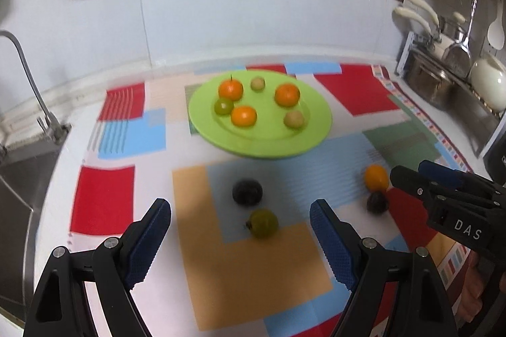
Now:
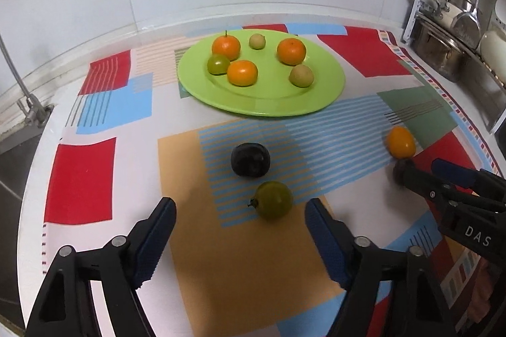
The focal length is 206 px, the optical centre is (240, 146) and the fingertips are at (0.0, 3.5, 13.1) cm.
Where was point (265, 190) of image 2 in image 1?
[257, 216]
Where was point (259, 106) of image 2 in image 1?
[256, 146]
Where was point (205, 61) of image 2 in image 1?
[212, 102]
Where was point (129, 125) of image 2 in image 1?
[146, 156]
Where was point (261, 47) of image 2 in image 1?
[261, 88]
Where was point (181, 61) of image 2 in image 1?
[191, 100]
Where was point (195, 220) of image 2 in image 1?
[202, 237]
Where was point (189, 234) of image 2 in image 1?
[197, 248]
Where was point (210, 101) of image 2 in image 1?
[215, 140]
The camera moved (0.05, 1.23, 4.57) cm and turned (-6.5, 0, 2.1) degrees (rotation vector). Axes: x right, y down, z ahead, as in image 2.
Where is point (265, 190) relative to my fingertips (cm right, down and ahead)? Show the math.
In image 1: (257, 216)
Lens distortion: small
With the camera's turn undone = (257, 216) rotated by (6.5, 0, -2.1) degrees = (259, 190)
Disparity in x = 259 - 265 = -6 px, too small to triangulate
Depth: about 13.6 cm
Right of the camera = (x - centre x) * depth / focal length = (265 - 240) * 13.6 / 206 = 1.7 cm
Down from the camera = (y - centre y) * depth / focal length = (190 - 146) * 13.6 / 206 = 2.9 cm
From the fingertips = (right, down, depth) - fingertips = (1.7, 2.9, 13.6) - (0.0, 3.5, 13.1) = (1.7, -0.6, 0.5) cm
Between the fingers? maybe
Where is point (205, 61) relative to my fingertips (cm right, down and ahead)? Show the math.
In image 1: (212, 102)
Lens distortion: too large to triangulate
Depth: about 25.7 cm
Right of the camera: about -4.7 cm
Down from the camera: about -11.4 cm
From the fingertips = (right, down, depth) - fingertips = (-4.7, -11.4, 25.7) - (0.0, 3.5, 13.1) = (-4.7, -14.9, 12.6) cm
Between the fingers? no
